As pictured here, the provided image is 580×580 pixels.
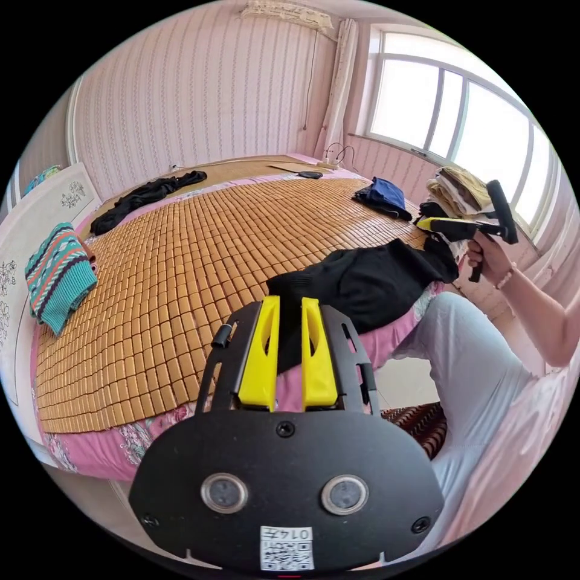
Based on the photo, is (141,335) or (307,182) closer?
(141,335)

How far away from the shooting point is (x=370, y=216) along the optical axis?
0.535 m

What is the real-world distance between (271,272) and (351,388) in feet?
0.911

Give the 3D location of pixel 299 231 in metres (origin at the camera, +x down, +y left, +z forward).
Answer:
(-0.168, -0.021, 0.429)

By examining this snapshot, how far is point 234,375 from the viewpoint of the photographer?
2.64 inches

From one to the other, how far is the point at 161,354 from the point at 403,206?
94.3cm

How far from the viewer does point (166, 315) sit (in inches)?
9.40

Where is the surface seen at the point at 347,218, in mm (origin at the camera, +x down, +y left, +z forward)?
(-252, -183, 505)

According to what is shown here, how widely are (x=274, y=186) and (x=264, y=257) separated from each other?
484 mm

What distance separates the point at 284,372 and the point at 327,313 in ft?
0.480

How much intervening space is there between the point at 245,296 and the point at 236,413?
0.242m

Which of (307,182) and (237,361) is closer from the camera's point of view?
(237,361)

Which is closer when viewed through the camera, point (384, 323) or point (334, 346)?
point (334, 346)

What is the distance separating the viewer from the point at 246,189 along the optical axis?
2.000 ft

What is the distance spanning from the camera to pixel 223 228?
16.24 inches

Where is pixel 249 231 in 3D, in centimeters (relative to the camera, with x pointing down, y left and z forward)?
(-16.7, 10.9, 41.5)

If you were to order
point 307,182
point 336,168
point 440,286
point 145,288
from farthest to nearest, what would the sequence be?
point 336,168 > point 307,182 > point 440,286 > point 145,288

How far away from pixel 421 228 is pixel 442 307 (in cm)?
42.1

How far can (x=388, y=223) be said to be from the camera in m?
0.520

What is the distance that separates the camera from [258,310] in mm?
104

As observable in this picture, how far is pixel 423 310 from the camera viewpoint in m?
0.325

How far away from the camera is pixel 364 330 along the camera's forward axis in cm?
25.9

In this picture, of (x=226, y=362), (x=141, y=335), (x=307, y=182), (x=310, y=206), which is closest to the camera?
(x=226, y=362)
